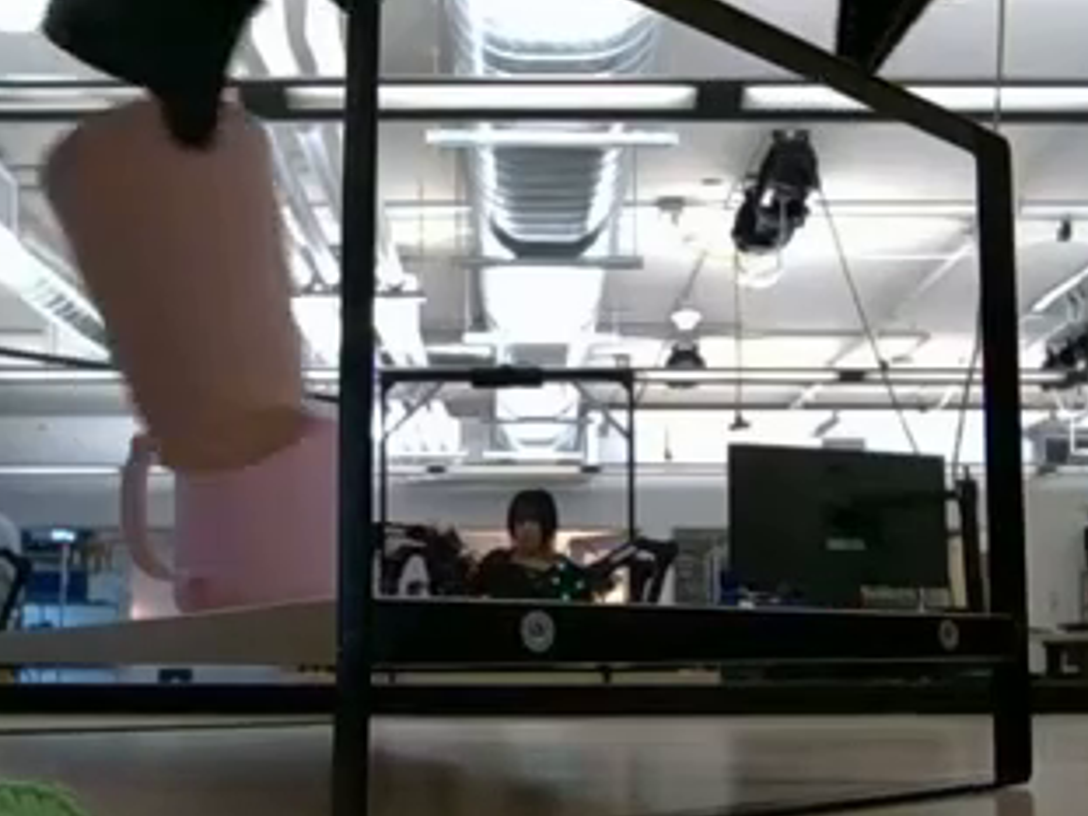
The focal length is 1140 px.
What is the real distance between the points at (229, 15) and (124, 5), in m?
0.036
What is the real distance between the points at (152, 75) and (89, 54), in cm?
9.7
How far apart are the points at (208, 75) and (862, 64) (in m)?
0.244
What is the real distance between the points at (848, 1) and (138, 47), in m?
0.261
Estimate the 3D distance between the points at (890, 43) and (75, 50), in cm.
32.1
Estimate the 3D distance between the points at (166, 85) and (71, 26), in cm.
9.4
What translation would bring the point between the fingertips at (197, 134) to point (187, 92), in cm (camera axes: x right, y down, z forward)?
-0.1, -1.1, -0.7
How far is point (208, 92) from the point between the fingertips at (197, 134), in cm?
1.4
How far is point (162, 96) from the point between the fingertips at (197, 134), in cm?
1.7
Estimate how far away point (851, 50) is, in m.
0.439
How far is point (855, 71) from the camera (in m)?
0.441
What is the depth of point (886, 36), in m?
0.439
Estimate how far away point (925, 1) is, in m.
0.453
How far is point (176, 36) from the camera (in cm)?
36.5
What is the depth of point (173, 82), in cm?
36.6
